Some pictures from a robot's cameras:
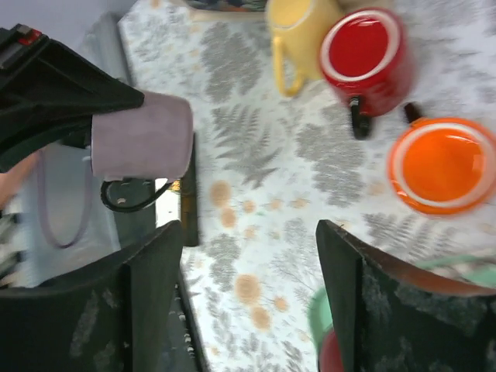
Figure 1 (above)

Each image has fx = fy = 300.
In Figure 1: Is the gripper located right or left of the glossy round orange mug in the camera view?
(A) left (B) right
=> (A)
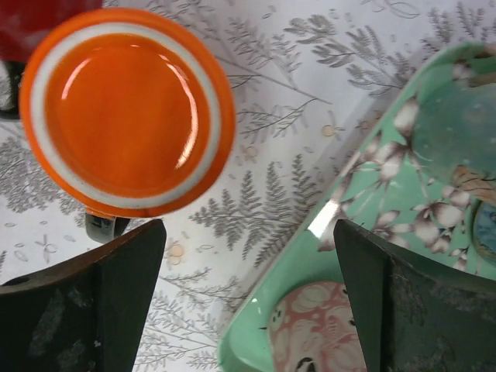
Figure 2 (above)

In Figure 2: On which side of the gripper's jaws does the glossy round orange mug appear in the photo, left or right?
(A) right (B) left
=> (B)
